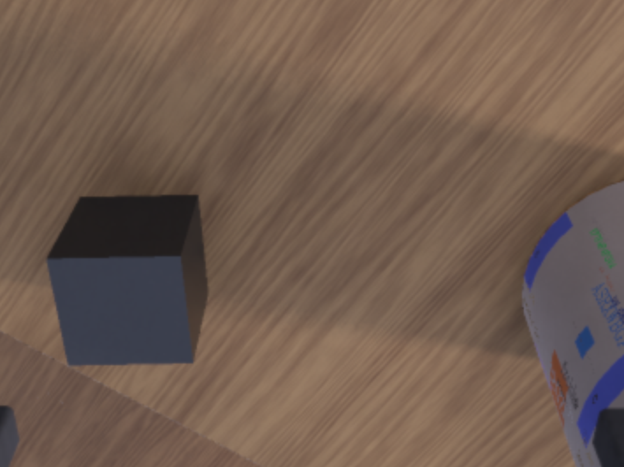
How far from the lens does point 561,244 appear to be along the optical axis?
24.3 cm

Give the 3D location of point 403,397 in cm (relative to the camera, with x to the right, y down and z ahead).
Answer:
(3.1, 5.5, 29.3)

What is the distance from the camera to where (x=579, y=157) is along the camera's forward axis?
9.77 inches

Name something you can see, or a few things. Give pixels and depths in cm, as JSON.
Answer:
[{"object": "block", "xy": [130, 280], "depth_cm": 23.1}]

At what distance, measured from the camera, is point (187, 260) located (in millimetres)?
236

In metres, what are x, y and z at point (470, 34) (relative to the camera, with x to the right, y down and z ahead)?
(0.042, -0.053, 0.231)

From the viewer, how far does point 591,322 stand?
0.214 metres

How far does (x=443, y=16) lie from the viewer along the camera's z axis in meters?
0.229

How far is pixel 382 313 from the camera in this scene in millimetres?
276

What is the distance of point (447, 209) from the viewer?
0.845ft

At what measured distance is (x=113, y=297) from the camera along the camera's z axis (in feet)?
0.766
